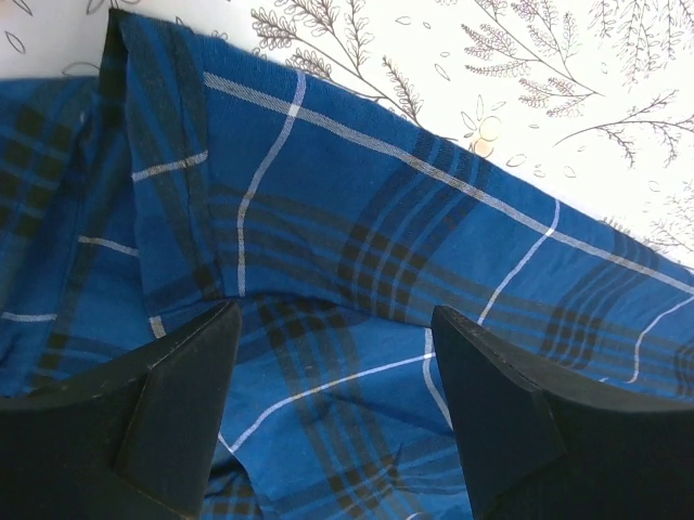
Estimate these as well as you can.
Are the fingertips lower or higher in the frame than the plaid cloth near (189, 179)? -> Lower.
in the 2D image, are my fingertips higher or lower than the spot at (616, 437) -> Higher.
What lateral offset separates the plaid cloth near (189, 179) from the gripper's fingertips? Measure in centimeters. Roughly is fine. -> Left: 5cm.
